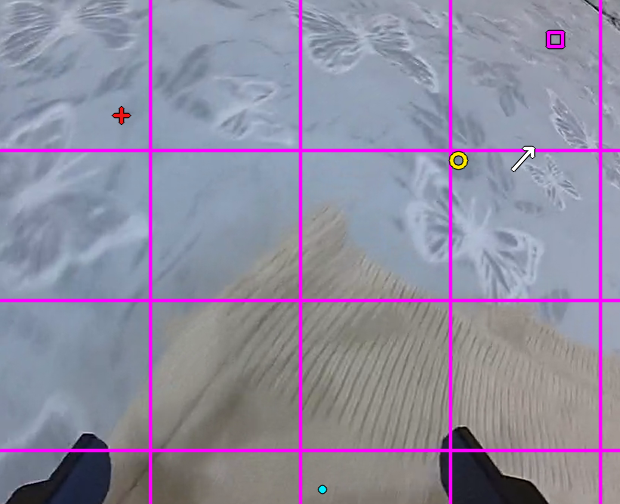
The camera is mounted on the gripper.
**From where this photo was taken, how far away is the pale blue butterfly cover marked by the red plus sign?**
I'd say 10.3 inches.

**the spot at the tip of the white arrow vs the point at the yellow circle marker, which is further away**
The spot at the tip of the white arrow, it's more distant.

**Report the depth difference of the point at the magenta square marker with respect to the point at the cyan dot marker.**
About 19.8 inches.

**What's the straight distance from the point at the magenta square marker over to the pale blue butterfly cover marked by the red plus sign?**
They're about 28.6 inches apart.

